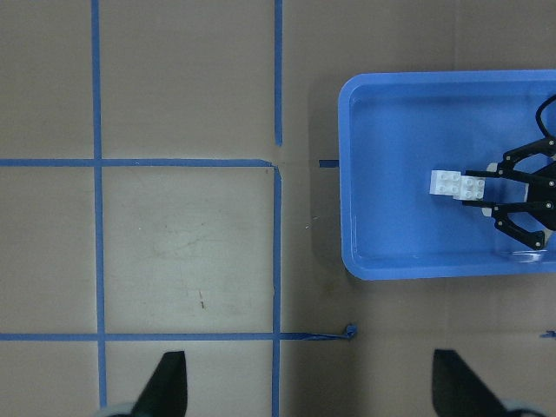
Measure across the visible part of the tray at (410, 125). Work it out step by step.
True span ~ 26.3 cm
Edges: (446, 72), (451, 276)
Span in the image = sqrt((451 - 446)**2 + (276 - 72)**2) = 204 px
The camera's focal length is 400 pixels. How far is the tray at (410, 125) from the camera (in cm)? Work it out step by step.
Distance from the camera = focal length * true span / span in the image = 400 * 26.3 / 204 = 51.6 cm
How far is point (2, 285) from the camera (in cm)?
54.5
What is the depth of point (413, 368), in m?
0.566
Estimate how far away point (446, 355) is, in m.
0.137
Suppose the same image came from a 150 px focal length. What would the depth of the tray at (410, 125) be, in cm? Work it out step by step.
Distance from the camera = focal length * true span / span in the image = 150 * 26.3 / 204 = 19.3 cm
